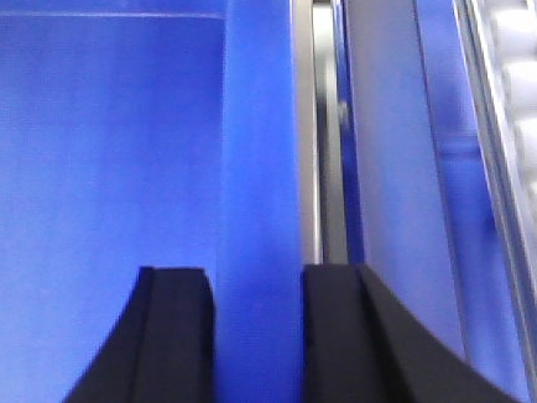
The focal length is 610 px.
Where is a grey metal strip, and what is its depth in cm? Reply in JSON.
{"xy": [374, 113], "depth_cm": 29.2}
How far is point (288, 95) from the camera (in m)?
0.143
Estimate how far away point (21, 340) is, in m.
0.251
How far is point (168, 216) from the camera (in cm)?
29.6
